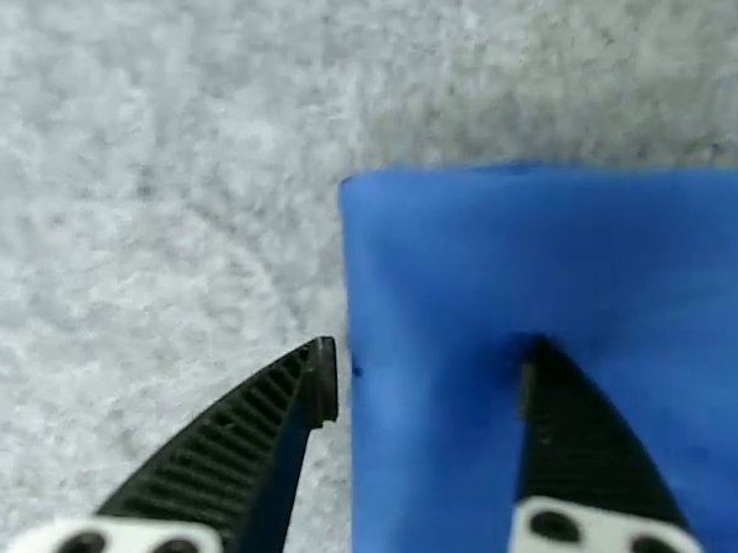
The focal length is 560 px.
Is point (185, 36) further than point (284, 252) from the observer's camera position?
No

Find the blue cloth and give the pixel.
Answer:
(572, 256)

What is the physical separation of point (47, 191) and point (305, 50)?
62mm

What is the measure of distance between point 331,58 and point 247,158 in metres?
0.03

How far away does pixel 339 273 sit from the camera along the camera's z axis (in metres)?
0.13

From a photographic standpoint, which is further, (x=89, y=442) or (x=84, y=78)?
(x=89, y=442)

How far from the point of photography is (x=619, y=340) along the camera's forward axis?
0.423 feet

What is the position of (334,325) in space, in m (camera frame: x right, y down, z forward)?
(-0.008, 0.012, 0.137)

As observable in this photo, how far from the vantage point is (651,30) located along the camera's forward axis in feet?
0.35

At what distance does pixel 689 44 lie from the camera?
108 millimetres

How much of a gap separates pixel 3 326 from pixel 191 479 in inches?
3.08

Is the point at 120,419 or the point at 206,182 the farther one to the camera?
the point at 120,419

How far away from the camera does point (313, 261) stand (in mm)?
128

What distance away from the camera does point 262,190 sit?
120 millimetres

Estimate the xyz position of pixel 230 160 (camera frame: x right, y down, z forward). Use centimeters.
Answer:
(-2.9, -2.4, 11.7)

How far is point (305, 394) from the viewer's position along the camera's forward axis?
11.6cm

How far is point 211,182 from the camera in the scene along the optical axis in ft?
0.39

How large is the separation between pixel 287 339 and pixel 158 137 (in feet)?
0.18
